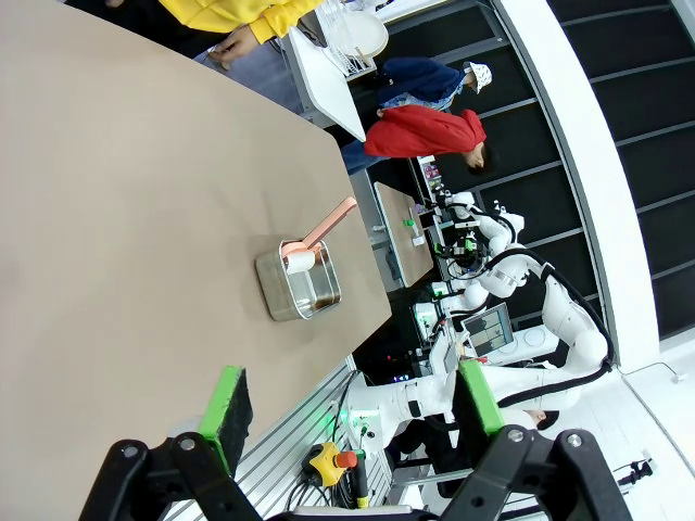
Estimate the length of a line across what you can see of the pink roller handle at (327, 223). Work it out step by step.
True size ≈ 10.7 cm
Endpoints: (305, 245), (354, 198)
Size in pixels = √((354 − 305)² + (245 − 198)²) = 68 px
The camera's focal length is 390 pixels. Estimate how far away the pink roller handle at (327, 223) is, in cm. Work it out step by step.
Distance from the camera = focal length × true size / size in pixels = 390 × 10.7 / 68 = 61.4 cm
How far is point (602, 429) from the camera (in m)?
3.158
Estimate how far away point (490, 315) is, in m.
2.862
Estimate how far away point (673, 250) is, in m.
3.346
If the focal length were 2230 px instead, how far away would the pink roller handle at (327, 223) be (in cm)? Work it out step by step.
Distance from the camera = focal length × true size / size in pixels = 2230 × 10.7 / 68 = 350.9 cm
